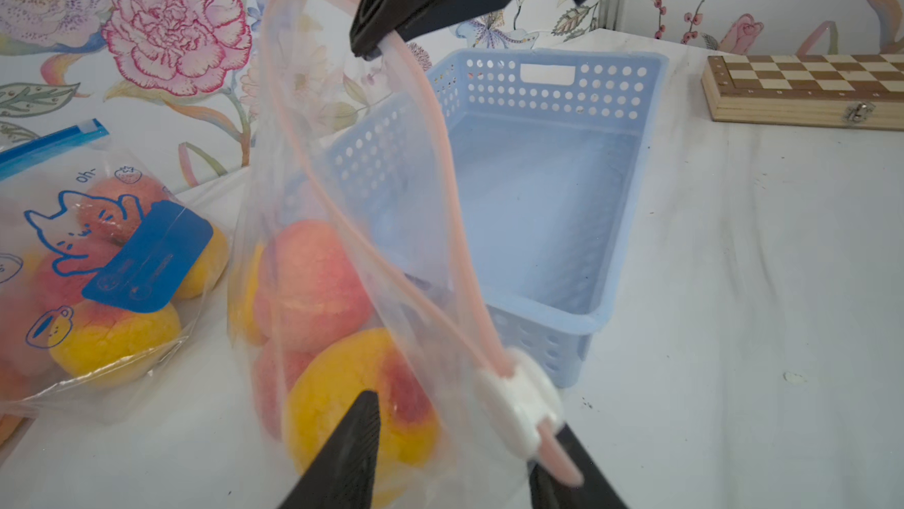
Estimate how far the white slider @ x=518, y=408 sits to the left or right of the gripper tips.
0.5 inches to the right.
